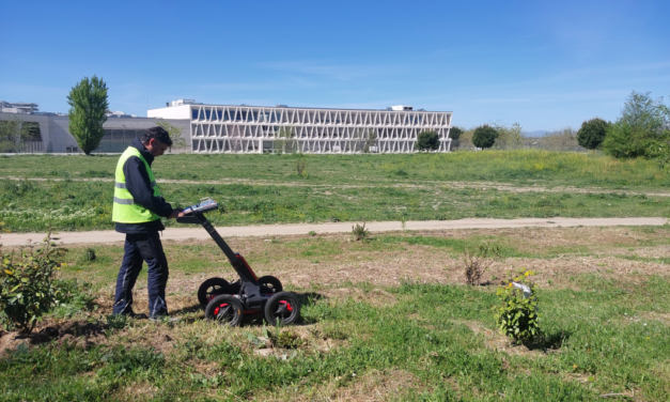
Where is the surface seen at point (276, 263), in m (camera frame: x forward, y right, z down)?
(10.11, -1.17, 1.24)

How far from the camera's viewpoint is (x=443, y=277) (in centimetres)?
882

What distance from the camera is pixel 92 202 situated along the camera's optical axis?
17062mm

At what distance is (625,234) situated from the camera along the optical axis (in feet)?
49.2

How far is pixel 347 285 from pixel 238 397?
3758mm

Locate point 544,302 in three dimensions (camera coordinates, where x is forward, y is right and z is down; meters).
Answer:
(7.36, 3.03, 1.46)

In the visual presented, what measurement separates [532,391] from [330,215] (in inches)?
512

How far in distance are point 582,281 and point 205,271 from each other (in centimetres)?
658

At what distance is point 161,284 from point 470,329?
3488 millimetres

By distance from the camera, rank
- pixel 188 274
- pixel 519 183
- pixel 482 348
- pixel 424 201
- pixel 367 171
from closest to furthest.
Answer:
1. pixel 482 348
2. pixel 188 274
3. pixel 424 201
4. pixel 519 183
5. pixel 367 171

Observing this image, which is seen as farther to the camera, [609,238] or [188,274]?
[609,238]

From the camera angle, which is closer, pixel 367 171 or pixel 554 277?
pixel 554 277

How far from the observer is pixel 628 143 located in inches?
1762

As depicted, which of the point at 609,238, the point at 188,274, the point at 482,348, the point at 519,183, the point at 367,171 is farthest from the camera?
the point at 367,171

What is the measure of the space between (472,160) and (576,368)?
150 ft

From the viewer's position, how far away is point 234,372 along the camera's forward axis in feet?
14.3

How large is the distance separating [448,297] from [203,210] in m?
3.81

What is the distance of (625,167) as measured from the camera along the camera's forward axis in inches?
1580

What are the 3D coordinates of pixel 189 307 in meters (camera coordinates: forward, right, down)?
(6.33, -1.81, 1.32)

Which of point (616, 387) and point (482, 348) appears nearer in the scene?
point (616, 387)

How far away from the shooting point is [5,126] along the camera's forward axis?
6725 cm

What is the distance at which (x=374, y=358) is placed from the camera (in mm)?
4742

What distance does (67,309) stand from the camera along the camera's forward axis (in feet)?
17.6
